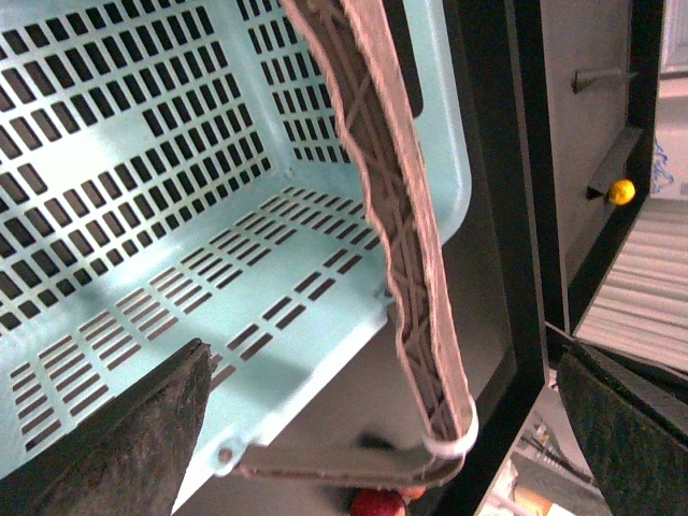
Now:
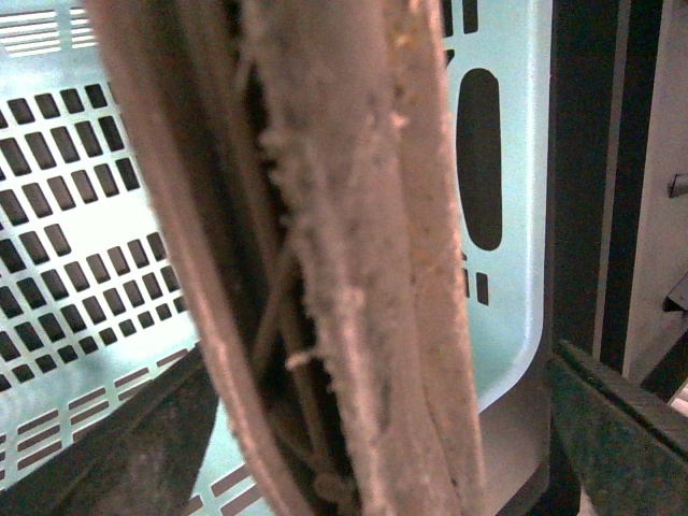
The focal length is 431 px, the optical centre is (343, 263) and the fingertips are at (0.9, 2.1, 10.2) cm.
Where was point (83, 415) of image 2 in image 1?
[95, 332]
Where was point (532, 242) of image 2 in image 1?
[447, 100]
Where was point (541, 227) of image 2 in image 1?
[452, 83]
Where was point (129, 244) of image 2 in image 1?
[99, 177]
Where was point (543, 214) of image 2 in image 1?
[451, 70]
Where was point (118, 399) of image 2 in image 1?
[124, 314]
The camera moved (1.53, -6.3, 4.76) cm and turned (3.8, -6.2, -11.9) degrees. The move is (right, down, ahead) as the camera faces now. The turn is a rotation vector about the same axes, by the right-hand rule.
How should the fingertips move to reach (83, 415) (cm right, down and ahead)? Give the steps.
Match in image 1: (95, 332)
Lens distortion: small
Without the rotation = (95, 332) rotated by (-3.8, 6.2, 11.9) degrees = (140, 311)
Parallax in y = 311 - 415 = -104 px
Pixels from centre = 311 - 263 = 48 px
Depth = (focal length * move down - pixels from centre * move ahead) / parallax = (431 * (-6.3) - 48 * 4.76) / (-104) = (-2715.3 - 228.48) / (-104) = -2943.78 / (-104) = 28.3 cm
Right of the camera ~ -17.3 cm
Down from the camera ~ 10.2 cm
From the fingertips = (right, down, depth) - fingertips = (-17.3, 10.2, 28.3) - (0.9, 2.1, 10.2) = (-18.2, 8.1, 18.1) cm
Between the fingers? no
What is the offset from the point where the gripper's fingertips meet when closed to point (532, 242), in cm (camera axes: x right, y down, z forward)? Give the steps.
Match in image 1: (447, 100)
Lens distortion: small
Without the rotation = (447, 100) rotated by (-3.8, 6.2, 11.9) degrees = (524, 156)
Parallax in y = 156 - 242 = -86 px
Pixels from centre = 156 - 263 = -107 px
Depth = (focal length * move down - pixels from centre * move ahead) / parallax = (431 * (-6.3) - (-107) * 4.76) / (-86) = (-2715.3 - (-509.32)) / (-86) = -2205.98 / (-86) = 25.7 cm
Right of the camera = (x - centre x) * depth / focal length = (532 - 343) * 25.7 / 431 = 11.3 cm
Down from the camera = (y - centre y) * depth / focal length = (242 - 263) * 25.7 / 431 = -1.3 cm
From the fingertips = (right, down, depth) - fingertips = (11.3, -1.3, 25.7) - (0.9, 2.1, 10.2) = (10.4, -3.4, 15.5) cm
Between the fingers? no
